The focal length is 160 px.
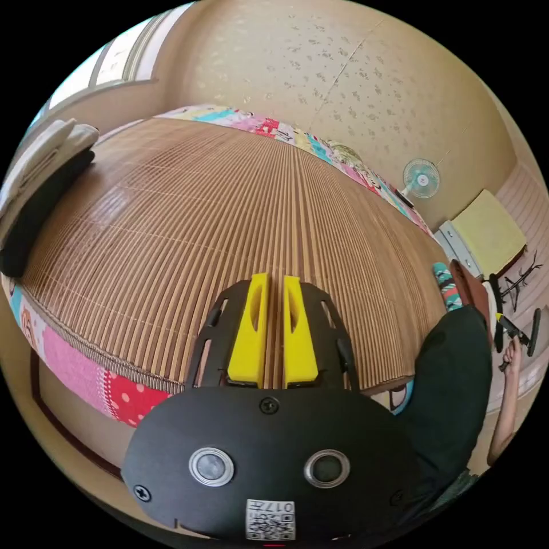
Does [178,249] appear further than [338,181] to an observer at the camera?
No

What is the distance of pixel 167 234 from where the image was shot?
162 mm

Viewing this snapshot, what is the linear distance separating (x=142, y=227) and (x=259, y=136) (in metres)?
0.65

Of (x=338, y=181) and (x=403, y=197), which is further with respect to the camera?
(x=403, y=197)

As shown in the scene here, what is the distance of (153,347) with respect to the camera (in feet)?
0.34

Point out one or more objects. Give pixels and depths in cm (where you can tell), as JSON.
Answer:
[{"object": "bare bamboo mat", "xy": [200, 200], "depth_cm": 21.0}, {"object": "brown pants", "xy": [466, 286]}]

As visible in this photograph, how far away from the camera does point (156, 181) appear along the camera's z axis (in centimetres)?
20.0

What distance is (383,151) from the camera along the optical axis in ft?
3.32

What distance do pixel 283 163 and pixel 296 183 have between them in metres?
0.12

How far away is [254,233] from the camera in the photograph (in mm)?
212

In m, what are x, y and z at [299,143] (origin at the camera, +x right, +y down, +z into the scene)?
(0.124, -0.732, 0.672)

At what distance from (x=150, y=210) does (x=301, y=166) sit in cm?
46.3

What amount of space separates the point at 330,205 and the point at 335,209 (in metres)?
0.02

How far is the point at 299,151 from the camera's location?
55.9 cm

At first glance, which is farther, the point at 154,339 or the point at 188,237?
the point at 188,237

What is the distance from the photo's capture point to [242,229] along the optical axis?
0.21 m

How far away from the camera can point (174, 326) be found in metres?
0.12

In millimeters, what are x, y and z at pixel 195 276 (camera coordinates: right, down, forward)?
(-82, -4, 151)
